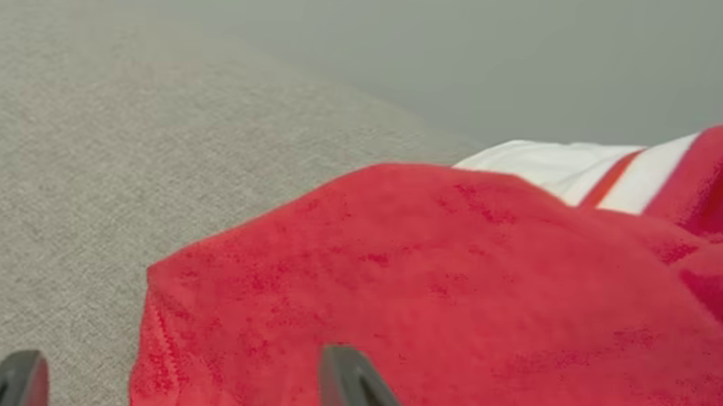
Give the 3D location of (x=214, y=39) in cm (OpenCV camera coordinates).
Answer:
(-9.0, -10.1, 43.7)

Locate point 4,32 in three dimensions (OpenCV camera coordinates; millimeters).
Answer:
(-212, -108, 396)

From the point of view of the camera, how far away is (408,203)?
17.2cm

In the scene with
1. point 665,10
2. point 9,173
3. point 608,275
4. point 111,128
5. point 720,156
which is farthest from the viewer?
point 665,10

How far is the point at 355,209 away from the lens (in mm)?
178

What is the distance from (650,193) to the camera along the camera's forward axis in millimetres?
181

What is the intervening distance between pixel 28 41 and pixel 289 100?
0.533 feet

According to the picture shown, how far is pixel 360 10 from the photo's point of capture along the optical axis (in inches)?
28.87

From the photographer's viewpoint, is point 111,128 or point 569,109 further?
point 569,109

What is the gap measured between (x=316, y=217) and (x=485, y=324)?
0.06 m

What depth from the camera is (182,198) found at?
0.28 metres

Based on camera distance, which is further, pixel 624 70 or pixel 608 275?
pixel 624 70

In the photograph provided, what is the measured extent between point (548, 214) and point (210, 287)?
87 mm

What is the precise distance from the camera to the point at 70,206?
0.856 ft

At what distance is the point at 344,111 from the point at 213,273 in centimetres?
20.1

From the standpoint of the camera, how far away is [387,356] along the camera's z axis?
5.84 inches

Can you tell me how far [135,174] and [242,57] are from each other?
15.3 cm

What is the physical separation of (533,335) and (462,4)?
57.1 centimetres

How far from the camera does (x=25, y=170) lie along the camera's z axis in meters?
0.28

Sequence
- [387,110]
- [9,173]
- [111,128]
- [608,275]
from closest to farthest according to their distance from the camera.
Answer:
[608,275] → [9,173] → [111,128] → [387,110]

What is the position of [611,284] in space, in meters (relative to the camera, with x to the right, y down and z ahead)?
(0.046, 0.016, 0.147)

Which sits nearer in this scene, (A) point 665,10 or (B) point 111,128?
(B) point 111,128

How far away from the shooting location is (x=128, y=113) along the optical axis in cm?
33.1
